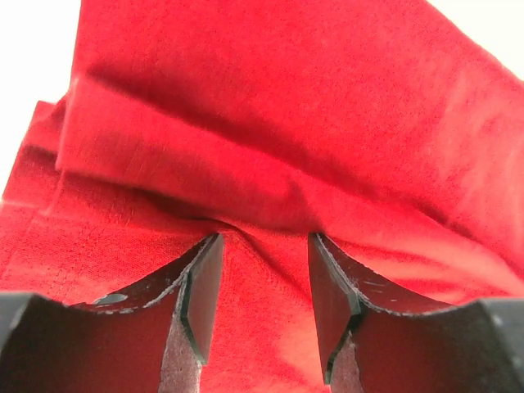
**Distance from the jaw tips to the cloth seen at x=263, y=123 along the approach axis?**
0.03 metres

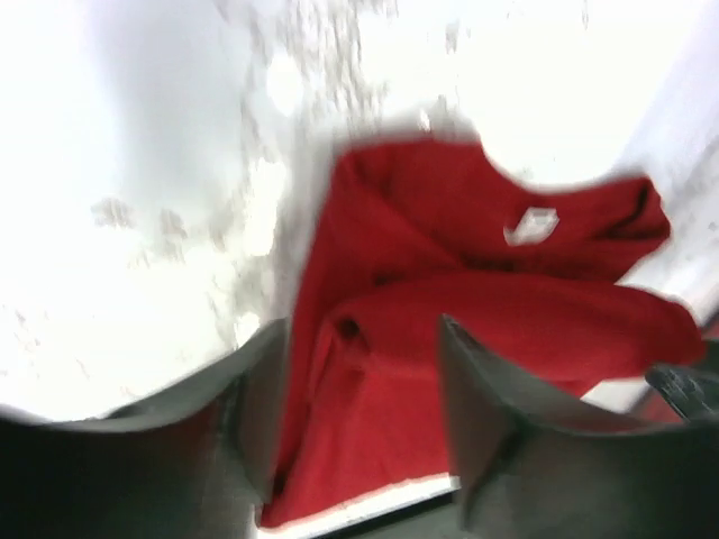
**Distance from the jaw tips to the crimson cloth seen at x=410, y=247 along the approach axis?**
0.05 metres

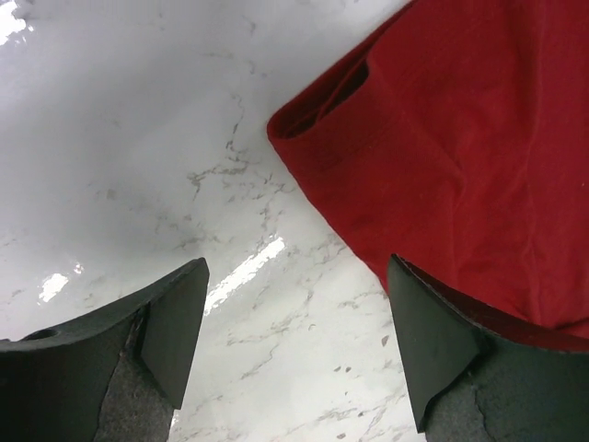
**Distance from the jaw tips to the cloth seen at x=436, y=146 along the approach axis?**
0.07 metres

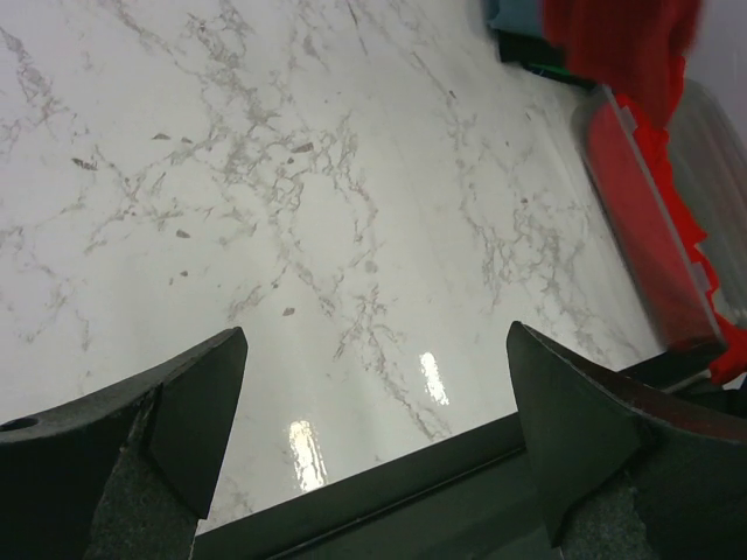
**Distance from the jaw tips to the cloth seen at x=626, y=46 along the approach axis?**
0.33 metres

